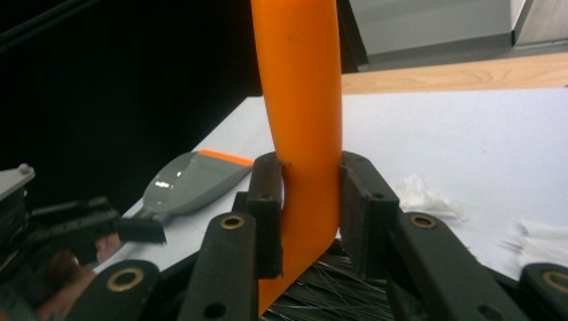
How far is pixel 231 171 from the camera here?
0.463 metres

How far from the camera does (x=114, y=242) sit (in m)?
0.249

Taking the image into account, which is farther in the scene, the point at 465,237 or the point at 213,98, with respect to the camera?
the point at 213,98

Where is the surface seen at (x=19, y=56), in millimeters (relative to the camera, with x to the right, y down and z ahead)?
(-607, -238, 666)

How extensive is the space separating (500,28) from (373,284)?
1.618m

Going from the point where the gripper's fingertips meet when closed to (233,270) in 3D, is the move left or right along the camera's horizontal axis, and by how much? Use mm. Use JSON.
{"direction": "left", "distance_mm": 18}

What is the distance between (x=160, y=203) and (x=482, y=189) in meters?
0.433

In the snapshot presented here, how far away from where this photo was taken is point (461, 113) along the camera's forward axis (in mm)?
320

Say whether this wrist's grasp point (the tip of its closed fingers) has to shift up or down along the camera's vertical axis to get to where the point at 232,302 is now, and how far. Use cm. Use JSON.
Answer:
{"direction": "down", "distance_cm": 1.7}

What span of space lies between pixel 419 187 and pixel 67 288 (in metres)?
0.306

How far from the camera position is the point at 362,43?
1.822m

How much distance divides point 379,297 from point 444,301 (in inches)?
7.59

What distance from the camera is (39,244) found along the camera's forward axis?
21.0cm

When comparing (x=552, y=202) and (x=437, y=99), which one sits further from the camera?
(x=437, y=99)

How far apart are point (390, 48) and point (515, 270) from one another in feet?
5.839

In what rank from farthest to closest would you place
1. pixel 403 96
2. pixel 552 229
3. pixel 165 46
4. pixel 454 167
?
pixel 165 46
pixel 403 96
pixel 454 167
pixel 552 229

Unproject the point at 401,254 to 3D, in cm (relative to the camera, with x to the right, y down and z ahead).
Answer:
(2.8, 2.2, 6.9)

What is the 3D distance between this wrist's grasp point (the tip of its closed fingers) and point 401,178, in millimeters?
212

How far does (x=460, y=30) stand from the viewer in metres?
1.447

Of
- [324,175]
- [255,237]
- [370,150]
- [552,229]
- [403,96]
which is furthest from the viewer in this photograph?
[403,96]

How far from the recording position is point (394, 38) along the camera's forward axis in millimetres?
1678

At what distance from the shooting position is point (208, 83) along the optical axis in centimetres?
95.5

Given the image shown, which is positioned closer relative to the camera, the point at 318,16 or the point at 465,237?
the point at 318,16

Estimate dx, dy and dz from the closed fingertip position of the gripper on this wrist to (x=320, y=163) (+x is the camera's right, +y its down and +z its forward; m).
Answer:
(0.003, -0.005, -0.023)

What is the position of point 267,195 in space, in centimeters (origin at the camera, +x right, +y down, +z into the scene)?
(-0.4, 0.9, 7.7)

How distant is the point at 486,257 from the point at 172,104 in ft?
2.868

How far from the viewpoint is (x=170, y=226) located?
16.87 inches
